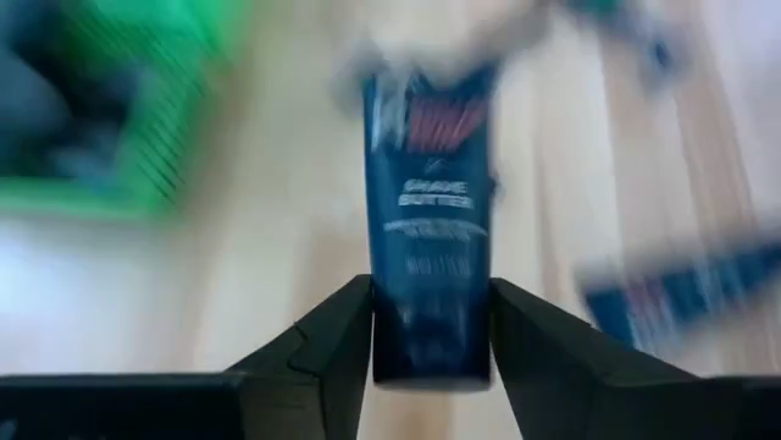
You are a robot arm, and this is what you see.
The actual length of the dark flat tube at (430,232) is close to 73 mm.
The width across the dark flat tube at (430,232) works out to 30 mm.
